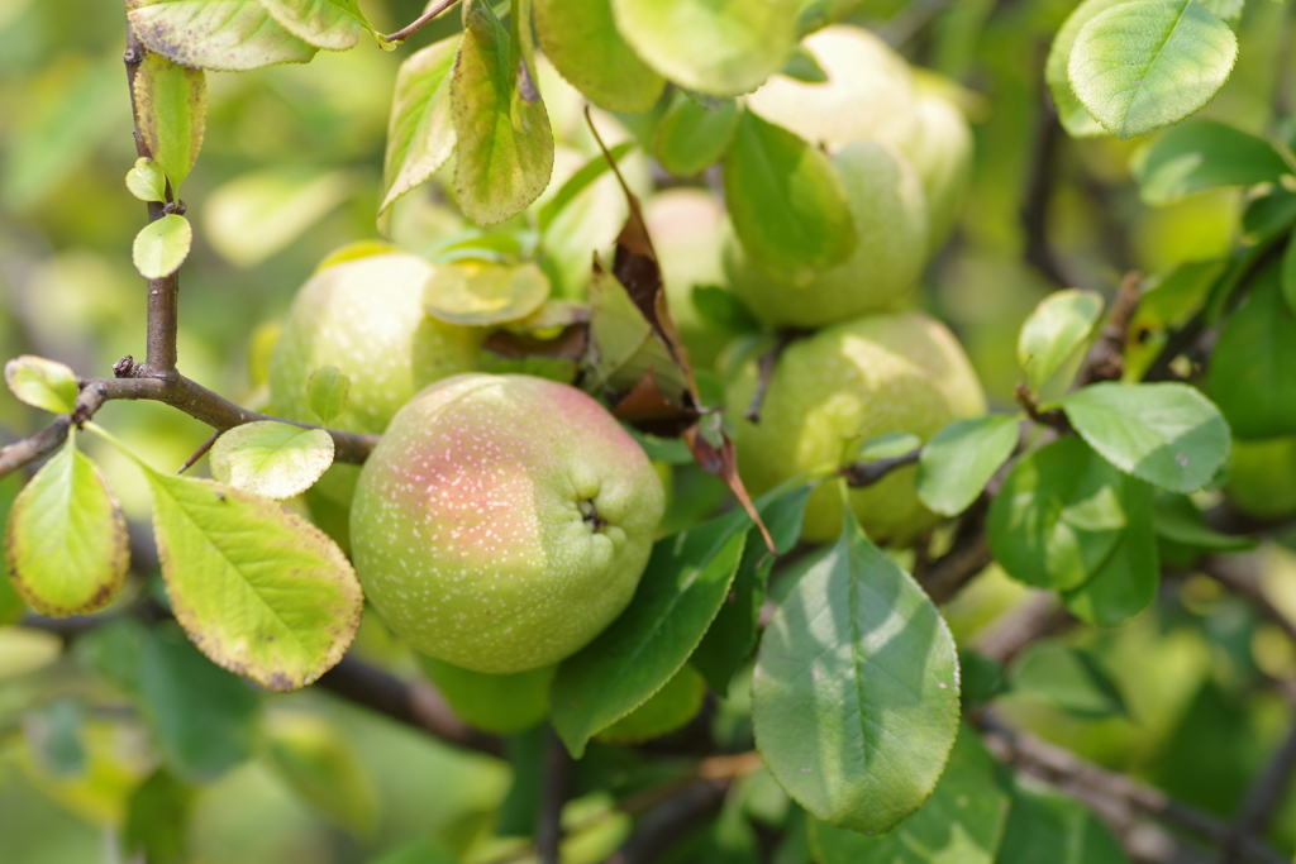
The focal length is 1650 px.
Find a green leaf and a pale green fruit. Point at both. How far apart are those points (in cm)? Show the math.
Green leaf: at (856, 691), depth ≈ 28.4 cm
Pale green fruit: at (501, 521), depth ≈ 27.8 cm
Offset across the image ≈ 6.7 cm
Depth offset = 28.4 − 27.8 = 0.6 cm
Distance = √(offset across the image² + depth offset²) = √(6.7² + 0.6²) = 6.7 cm
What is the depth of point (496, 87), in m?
0.27
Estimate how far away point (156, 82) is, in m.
0.27
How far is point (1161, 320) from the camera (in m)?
0.36
